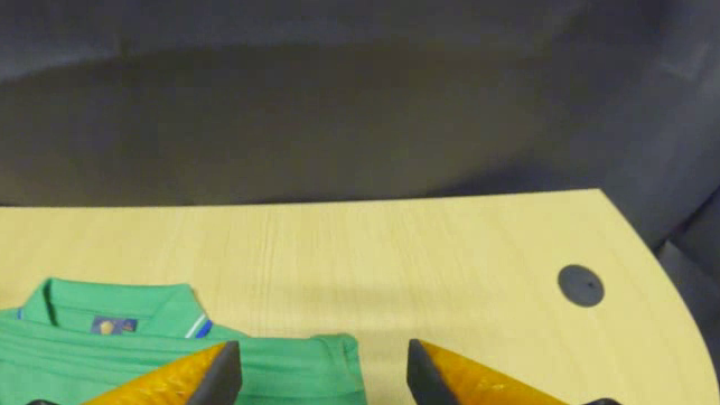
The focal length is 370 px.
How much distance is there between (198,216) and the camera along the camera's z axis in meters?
0.330

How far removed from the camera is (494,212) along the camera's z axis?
0.371 meters

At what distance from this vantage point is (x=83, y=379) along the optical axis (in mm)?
168

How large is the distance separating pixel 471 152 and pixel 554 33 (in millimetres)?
158

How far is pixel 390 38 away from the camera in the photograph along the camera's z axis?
0.795 ft

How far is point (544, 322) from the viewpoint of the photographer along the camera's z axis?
0.856 ft

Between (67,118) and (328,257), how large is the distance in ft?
0.916

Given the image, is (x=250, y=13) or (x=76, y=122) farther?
(x=76, y=122)

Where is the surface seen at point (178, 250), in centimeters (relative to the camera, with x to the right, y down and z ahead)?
(-16.3, 5.0, 29.3)

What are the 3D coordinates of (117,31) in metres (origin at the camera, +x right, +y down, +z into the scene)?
(-0.176, -0.145, 0.192)

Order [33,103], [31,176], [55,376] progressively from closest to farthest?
[55,376] < [33,103] < [31,176]

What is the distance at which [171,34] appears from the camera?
0.207 meters

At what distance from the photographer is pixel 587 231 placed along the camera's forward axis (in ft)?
1.161

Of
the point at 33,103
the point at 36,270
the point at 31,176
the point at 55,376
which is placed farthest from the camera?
the point at 31,176

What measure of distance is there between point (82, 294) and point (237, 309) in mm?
141

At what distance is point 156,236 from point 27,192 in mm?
190

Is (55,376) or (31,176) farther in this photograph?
(31,176)

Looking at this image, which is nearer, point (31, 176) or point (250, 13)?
point (250, 13)

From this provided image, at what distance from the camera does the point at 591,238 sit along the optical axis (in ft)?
1.128

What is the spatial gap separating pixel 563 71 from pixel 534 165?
12.7 centimetres

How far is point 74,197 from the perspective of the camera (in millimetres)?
299

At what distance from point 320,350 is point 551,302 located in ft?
0.671

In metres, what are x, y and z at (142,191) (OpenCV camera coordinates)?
(-0.218, -0.012, 0.315)
